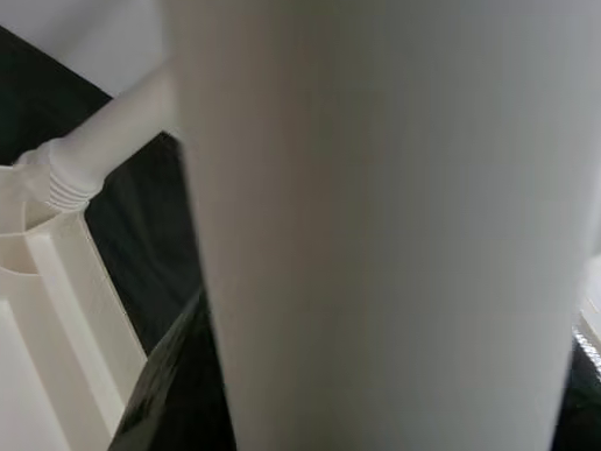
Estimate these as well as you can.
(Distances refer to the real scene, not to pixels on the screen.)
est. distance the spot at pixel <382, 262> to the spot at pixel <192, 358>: 33 millimetres.
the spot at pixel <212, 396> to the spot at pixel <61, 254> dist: 323 millimetres.
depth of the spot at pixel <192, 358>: 67 millimetres.
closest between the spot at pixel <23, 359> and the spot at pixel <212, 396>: The spot at pixel <212, 396>.
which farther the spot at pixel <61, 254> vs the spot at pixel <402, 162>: The spot at pixel <61, 254>.
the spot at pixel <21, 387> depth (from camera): 284 millimetres.
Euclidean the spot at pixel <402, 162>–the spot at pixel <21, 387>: 312 millimetres.
